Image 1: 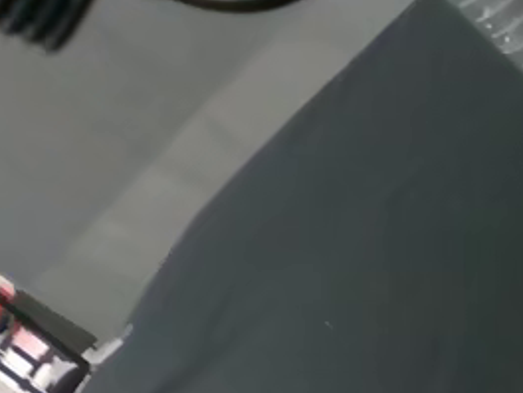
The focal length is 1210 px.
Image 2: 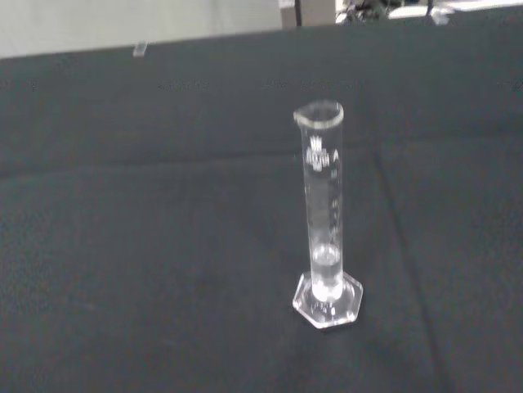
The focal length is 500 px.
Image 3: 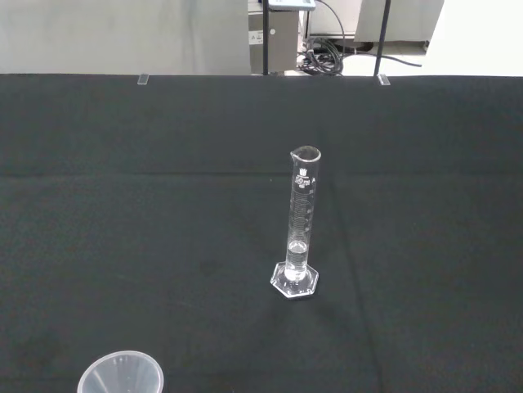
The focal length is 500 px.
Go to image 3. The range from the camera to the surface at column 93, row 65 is 7 feet.
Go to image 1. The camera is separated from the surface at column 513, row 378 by 1 foot.
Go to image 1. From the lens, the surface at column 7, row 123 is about 7 feet away.
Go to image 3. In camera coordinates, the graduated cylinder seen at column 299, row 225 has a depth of 2 feet.
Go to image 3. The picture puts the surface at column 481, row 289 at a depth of 2 feet.
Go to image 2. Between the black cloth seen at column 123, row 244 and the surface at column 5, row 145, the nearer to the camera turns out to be the black cloth seen at column 123, row 244.
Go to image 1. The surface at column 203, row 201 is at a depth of 7 feet.
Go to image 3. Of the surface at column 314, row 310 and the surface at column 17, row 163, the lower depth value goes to the surface at column 314, row 310.
